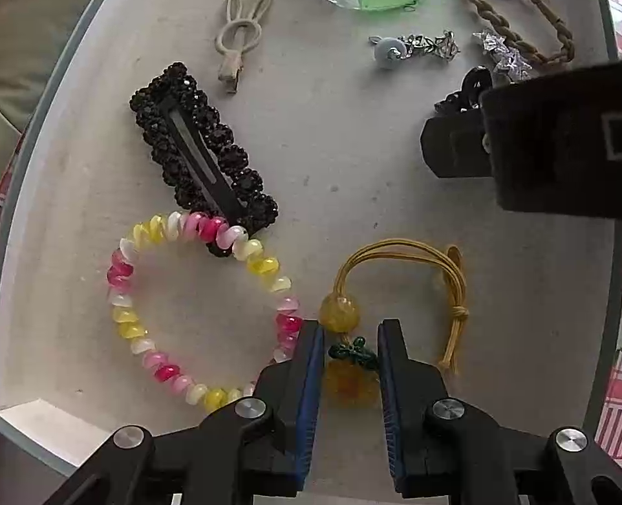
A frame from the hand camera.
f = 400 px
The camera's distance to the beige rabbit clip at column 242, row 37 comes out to 14 centimeters.
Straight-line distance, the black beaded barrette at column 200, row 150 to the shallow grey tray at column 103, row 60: 7 centimeters.
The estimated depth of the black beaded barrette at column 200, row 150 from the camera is 13 centimeters.
